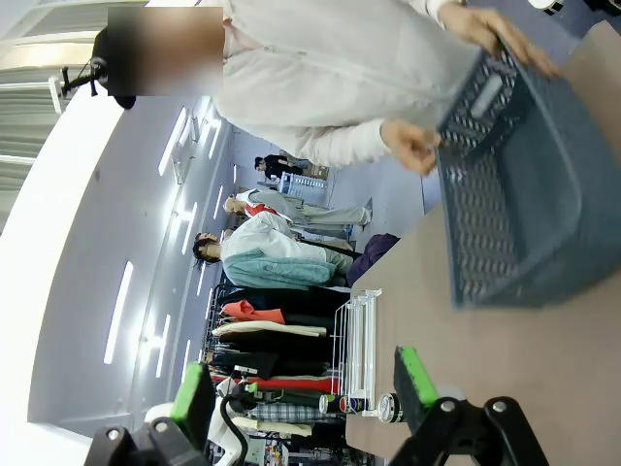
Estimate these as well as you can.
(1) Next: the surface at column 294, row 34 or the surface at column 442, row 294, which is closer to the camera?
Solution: the surface at column 294, row 34
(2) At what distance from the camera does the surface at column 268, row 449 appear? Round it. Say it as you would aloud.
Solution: two hundred sixty-five centimetres
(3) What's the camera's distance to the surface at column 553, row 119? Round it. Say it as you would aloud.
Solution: thirty-one centimetres
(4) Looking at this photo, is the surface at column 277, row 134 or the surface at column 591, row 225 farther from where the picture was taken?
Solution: the surface at column 277, row 134
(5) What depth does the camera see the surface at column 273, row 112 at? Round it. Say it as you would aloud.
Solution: seventy centimetres
